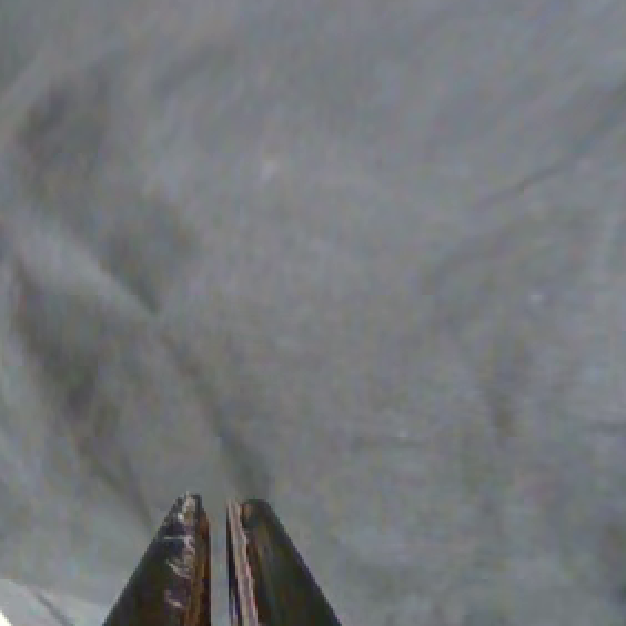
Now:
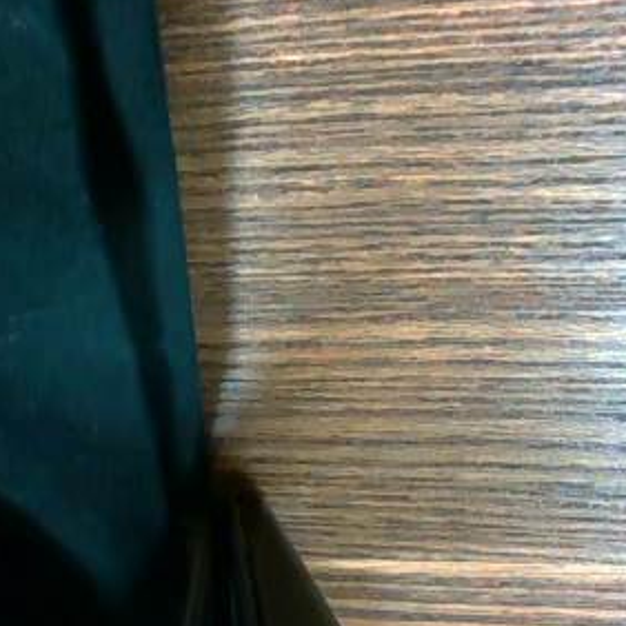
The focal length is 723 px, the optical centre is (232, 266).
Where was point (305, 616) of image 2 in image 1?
on the gripper
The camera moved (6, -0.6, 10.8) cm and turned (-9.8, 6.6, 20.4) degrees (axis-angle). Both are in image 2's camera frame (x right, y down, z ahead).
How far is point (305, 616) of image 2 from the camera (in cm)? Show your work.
Same point in image 1: it moves with the camera, so can't triangulate
Estimated depth ≈ 6.2 cm
